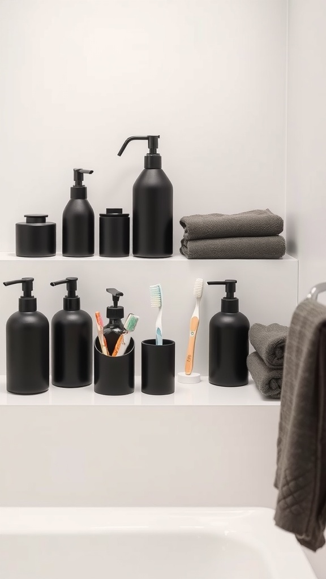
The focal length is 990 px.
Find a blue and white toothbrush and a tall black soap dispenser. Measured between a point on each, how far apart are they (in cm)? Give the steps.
Blue and white toothbrush: pixel (158, 305), depth ≈ 186.3 cm
Tall black soap dispenser: pixel (151, 206), depth ≈ 191.5 cm
Difference in the image plane ≈ 19.1 cm
Depth difference = 191.5 − 186.3 = 5.2 cm
Total distance = √(difference in the image plane² + depth difference²) = √(19.1² + 5.2²) = 19.8 cm
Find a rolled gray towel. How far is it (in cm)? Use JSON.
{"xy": [232, 225], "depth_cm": 188.4}
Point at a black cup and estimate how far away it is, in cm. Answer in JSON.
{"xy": [158, 367], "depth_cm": 181.3}
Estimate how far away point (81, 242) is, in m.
1.944
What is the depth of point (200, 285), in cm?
188.8
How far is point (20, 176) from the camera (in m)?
2.032
